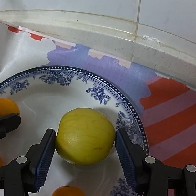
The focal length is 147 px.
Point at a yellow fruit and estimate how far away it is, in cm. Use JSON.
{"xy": [86, 135], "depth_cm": 9.9}
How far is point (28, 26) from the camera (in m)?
0.240
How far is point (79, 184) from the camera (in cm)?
11.7
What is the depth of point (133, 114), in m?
0.143
